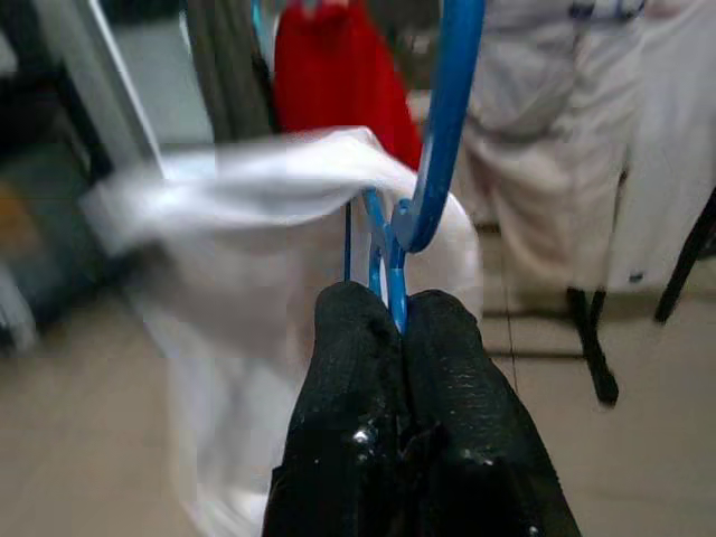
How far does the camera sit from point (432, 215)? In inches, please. The camera is 2.8 in from point (432, 215).
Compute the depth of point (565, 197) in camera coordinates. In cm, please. 73.1 cm or so.
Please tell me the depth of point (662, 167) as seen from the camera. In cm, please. I'd say 72.8 cm.
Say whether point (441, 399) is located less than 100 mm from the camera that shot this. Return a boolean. True
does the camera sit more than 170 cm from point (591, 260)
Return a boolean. False
